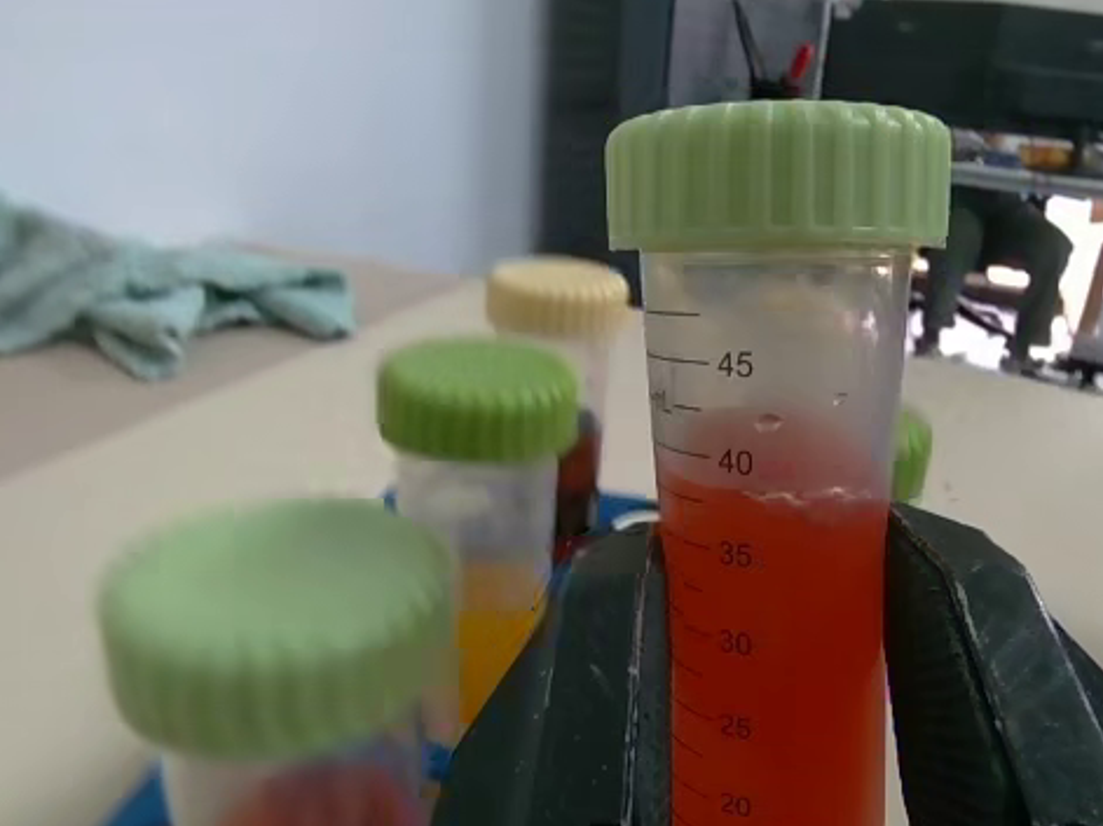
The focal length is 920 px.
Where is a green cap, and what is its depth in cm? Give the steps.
Location: (270, 630)
Edge pixels: (104, 637), (451, 621)
Size in pixels = sqrt((451 - 104)^2 + (637 - 621)^2) = 347 px
True size ≈ 3.6 cm
Distance from the camera = focal length * true size / size in pixels = 920 * 3.6 / 347 = 9.5 cm
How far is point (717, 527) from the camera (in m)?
0.090
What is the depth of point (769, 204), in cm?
7.8
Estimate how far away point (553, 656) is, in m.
0.071
